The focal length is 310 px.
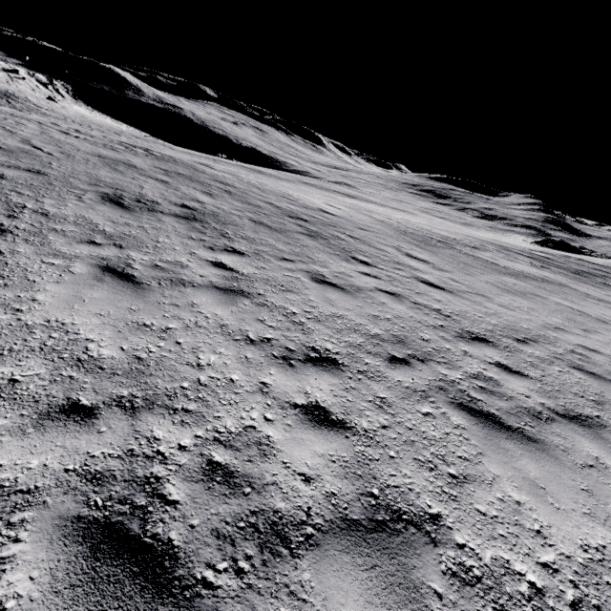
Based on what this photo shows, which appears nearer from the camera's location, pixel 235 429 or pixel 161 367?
pixel 235 429

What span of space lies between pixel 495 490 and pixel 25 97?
2940 inches

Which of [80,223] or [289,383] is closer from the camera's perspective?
[289,383]

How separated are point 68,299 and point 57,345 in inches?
39.3

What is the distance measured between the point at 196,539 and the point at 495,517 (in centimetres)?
258

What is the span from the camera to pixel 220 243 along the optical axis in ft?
24.5

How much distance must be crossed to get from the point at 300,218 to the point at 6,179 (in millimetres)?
8686

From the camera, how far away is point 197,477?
2414 mm

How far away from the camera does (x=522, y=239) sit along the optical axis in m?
69.2

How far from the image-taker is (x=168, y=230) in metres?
7.24

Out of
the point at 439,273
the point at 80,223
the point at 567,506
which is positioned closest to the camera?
the point at 567,506

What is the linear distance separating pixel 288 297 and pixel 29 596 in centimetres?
468

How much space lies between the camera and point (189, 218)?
27.8 ft

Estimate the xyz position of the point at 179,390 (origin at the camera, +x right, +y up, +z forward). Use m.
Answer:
(-1.30, -0.88, 3.14)

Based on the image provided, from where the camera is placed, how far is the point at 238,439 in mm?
2816

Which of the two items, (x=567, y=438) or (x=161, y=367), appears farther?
(x=567, y=438)

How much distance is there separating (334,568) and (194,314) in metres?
3.42

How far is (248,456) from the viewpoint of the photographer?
8.82 feet

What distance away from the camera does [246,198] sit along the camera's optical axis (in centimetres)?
1293

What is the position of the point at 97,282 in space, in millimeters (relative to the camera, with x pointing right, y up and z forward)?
(-3077, 347, 4527)

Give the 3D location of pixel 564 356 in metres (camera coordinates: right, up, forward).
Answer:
(5.78, -1.14, 6.81)

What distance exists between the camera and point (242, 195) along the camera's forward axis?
520 inches

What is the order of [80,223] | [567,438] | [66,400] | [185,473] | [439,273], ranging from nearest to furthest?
1. [185,473]
2. [66,400]
3. [567,438]
4. [80,223]
5. [439,273]
